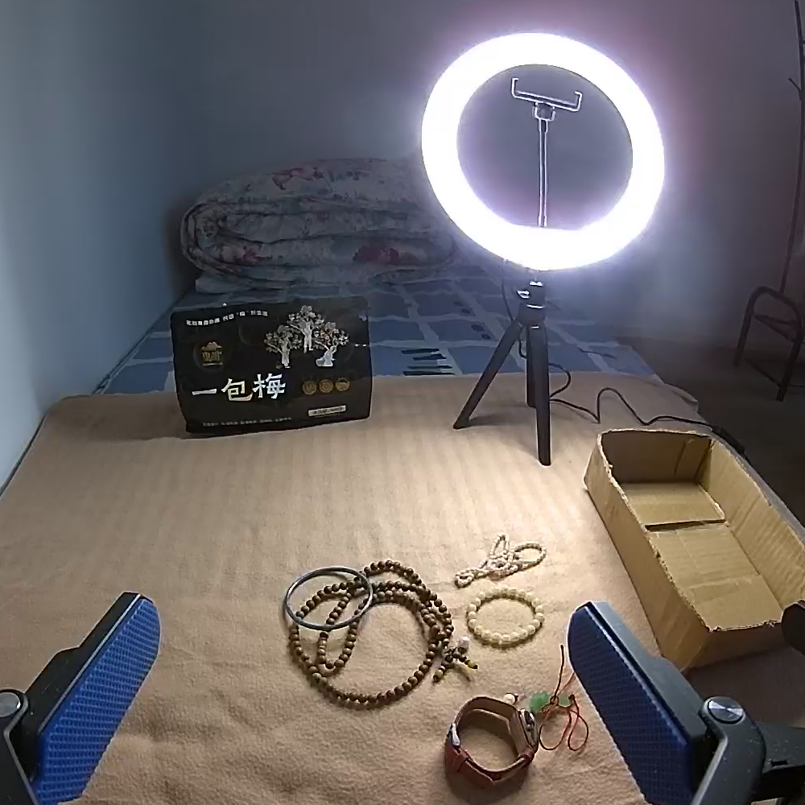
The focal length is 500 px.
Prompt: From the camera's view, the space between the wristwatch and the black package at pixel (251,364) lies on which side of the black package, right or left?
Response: right

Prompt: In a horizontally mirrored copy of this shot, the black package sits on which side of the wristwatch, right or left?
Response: right

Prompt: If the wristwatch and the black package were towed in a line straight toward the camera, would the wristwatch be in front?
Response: yes

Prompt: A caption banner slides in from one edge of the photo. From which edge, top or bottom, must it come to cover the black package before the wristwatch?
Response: top

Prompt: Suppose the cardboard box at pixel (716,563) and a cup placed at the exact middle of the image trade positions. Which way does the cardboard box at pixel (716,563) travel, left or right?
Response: left

